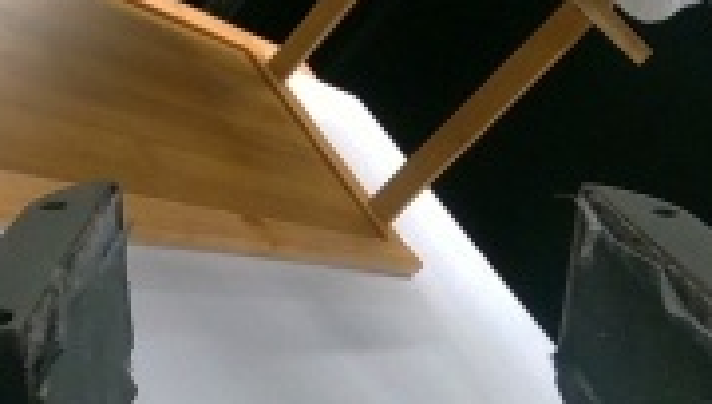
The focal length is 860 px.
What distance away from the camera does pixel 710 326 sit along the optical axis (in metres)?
0.085

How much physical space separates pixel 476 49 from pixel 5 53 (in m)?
1.151

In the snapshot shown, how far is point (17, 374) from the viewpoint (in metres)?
0.073

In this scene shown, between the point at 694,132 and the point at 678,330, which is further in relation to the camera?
the point at 694,132

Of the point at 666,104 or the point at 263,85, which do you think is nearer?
the point at 263,85

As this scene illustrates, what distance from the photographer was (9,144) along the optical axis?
32.7cm

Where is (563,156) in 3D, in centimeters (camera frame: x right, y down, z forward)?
(32.0, -6.8, 137.0)

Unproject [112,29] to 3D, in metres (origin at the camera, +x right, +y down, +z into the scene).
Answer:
(-0.137, -0.096, 0.480)

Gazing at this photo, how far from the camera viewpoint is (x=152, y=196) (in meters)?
0.376

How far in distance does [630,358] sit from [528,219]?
1311mm

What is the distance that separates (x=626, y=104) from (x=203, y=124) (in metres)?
0.994

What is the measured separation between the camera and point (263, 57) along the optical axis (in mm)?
638

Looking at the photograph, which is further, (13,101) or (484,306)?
(484,306)

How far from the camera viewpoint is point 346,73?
1578 millimetres

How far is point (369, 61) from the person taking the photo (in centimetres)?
155.4

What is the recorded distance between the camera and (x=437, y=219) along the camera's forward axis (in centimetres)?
68.6

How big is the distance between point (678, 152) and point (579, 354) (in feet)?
4.136

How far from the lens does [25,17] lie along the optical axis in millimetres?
413

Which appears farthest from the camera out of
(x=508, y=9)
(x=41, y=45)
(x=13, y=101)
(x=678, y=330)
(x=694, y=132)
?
(x=508, y=9)

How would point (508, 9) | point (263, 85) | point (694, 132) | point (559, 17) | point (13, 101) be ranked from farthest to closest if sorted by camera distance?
point (508, 9) > point (694, 132) > point (263, 85) > point (559, 17) > point (13, 101)

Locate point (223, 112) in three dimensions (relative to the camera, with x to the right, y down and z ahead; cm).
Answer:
(-7.9, -5.2, 50.9)

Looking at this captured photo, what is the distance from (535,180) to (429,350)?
0.938 m

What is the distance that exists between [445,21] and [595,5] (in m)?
1.089
